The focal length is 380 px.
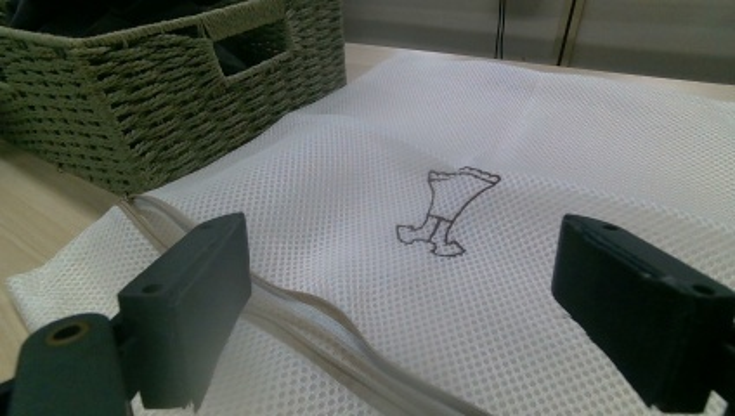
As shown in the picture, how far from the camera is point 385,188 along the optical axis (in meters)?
0.266

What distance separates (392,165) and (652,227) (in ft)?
0.540

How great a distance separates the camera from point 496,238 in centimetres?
22.3

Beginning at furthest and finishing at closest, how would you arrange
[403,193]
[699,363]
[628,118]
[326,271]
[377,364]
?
[628,118], [403,193], [326,271], [377,364], [699,363]

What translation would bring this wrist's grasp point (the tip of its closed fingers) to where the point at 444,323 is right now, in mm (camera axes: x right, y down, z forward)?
(29, 49, 70)

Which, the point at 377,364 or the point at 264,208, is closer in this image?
the point at 377,364

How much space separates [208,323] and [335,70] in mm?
375

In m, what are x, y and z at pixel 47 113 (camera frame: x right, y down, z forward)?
(-0.246, -0.072, 0.288)

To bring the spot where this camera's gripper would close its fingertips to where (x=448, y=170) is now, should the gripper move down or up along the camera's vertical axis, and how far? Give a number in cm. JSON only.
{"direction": "up", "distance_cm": 3.3}

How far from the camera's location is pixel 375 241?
0.229 meters

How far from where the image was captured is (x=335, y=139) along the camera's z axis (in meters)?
0.298

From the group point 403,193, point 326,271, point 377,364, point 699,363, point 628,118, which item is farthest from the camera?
point 628,118

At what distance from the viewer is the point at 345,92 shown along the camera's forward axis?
0.410 metres

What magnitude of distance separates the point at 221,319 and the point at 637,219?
231mm

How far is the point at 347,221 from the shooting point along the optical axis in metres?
0.244

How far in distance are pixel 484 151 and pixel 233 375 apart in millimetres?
238

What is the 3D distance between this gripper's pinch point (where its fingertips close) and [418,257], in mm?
108

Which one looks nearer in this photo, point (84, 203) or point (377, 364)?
point (377, 364)

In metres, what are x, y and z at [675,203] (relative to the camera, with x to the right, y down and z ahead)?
(0.196, -0.002, 0.238)

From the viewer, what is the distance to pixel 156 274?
71 mm

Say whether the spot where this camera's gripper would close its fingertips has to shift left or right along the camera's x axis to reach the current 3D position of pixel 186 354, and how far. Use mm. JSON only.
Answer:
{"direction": "left", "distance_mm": 41}

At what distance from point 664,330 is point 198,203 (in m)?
0.226

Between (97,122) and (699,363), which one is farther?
(97,122)

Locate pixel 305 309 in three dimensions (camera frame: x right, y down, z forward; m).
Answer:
(-0.031, 0.051, 0.190)

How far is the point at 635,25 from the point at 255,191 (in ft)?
4.627

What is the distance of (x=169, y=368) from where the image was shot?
0.216 ft

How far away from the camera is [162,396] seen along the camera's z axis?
68mm
